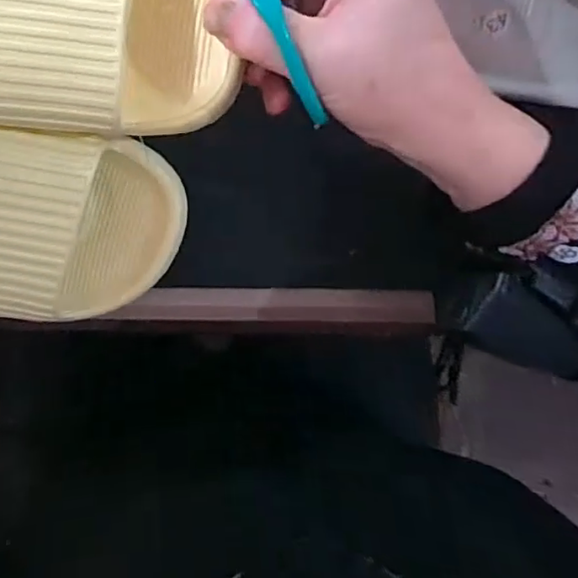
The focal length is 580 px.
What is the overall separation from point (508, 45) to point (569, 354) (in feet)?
0.495

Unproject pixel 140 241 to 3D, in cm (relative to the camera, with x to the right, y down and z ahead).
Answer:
(-7.5, -2.3, 27.8)

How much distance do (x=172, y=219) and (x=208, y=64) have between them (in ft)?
0.256

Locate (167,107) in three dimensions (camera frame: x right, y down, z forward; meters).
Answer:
(-0.054, -0.080, 0.241)

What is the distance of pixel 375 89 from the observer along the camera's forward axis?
0.723 feet

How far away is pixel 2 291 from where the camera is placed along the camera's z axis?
0.800 feet

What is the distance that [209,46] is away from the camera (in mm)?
232

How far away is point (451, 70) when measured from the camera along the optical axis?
230 mm

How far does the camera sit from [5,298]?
0.247m

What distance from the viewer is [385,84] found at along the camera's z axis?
0.721 feet

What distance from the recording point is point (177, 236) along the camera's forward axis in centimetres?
28.1

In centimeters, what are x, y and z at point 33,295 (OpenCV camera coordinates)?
(-11.8, 0.4, 25.1)

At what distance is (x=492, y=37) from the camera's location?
305 mm

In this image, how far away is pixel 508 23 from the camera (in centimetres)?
30.4
